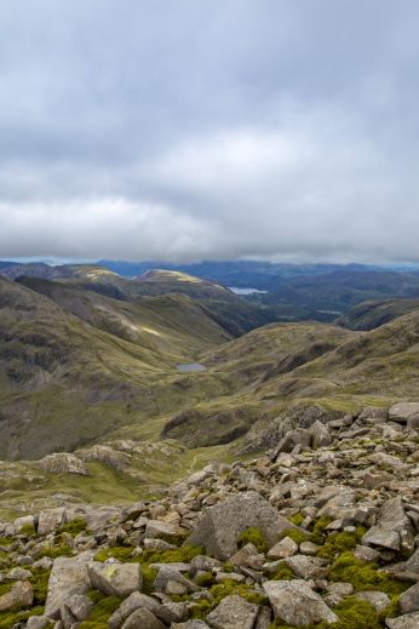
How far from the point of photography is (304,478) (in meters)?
25.7

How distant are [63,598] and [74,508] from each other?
56.1 ft

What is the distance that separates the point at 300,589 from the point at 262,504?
5.93 metres

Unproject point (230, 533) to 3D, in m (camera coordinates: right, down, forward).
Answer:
(0.85, 9.22, 19.23)

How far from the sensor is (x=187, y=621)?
561 inches

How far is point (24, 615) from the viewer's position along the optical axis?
17.4 meters

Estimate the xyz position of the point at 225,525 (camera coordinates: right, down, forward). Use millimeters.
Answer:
(666, 9054, 19622)

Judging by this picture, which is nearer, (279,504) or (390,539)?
(390,539)

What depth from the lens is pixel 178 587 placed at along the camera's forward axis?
16.0m

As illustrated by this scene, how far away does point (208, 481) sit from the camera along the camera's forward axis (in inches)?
1227

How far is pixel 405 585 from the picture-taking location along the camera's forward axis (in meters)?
14.1

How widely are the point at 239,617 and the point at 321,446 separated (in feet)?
66.0

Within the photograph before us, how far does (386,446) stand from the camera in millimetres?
27707

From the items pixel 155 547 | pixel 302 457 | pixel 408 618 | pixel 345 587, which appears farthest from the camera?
pixel 302 457

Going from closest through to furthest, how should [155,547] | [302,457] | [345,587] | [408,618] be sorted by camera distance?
[408,618]
[345,587]
[155,547]
[302,457]

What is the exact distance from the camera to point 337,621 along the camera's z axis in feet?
41.4

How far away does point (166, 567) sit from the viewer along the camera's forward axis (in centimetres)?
1704

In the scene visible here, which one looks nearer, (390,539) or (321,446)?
(390,539)

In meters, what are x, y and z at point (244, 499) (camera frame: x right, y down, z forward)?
(1.49, 8.24, 20.29)

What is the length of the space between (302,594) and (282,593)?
59cm

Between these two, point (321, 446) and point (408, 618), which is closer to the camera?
point (408, 618)

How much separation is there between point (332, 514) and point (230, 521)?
428cm

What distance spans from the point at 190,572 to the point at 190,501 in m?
9.64
